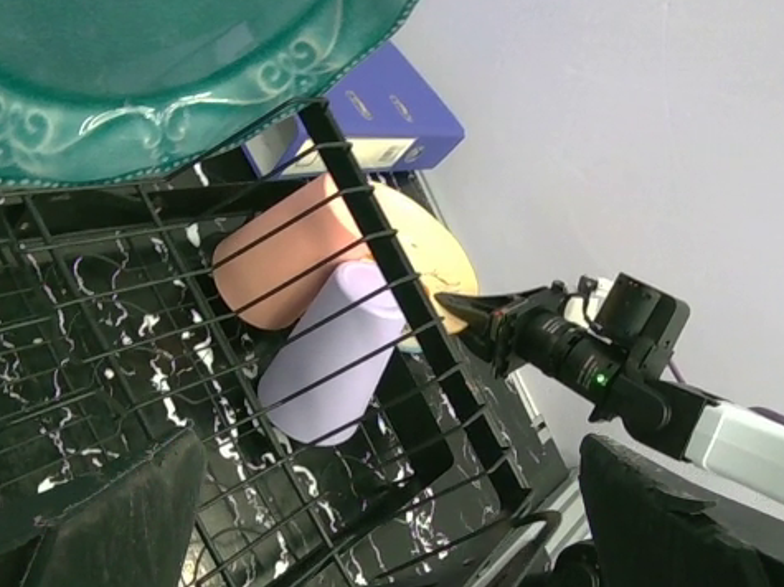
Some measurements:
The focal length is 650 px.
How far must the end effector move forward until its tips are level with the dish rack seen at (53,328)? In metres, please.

Along where the gripper points, the separation between its tips and the dish rack seen at (53,328) is 0.207 metres.

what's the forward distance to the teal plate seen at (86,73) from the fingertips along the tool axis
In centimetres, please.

Along the tool axis, the teal plate seen at (86,73) sits beyond the tool tip by 13.5 centimetres.

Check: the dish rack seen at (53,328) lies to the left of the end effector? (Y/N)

Y

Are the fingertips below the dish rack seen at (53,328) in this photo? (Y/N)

Y.

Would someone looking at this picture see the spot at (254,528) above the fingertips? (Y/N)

N.

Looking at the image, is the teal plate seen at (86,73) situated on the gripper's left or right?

To center on the teal plate seen at (86,73), the arm must translate left.

